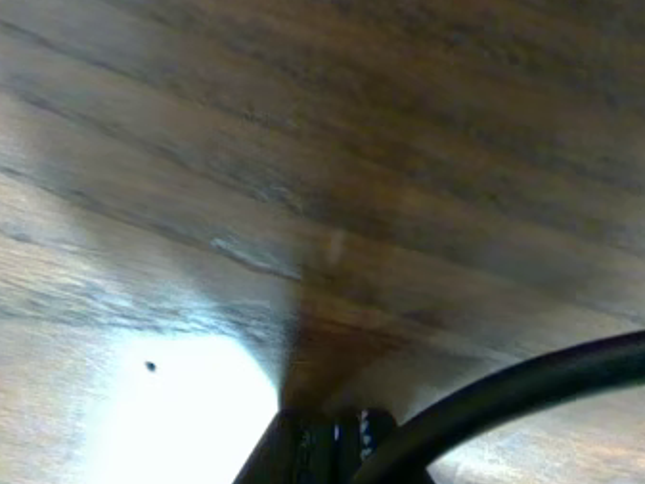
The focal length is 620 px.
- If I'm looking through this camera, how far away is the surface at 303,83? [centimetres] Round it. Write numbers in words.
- Seven centimetres.
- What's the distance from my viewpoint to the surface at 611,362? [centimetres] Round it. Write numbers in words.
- Eight centimetres.
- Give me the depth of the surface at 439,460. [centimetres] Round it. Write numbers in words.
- Ten centimetres.
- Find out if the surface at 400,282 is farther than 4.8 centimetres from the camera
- Yes.
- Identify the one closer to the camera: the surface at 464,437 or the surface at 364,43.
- The surface at 364,43.
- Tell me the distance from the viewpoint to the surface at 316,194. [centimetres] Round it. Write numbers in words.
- Seven centimetres.
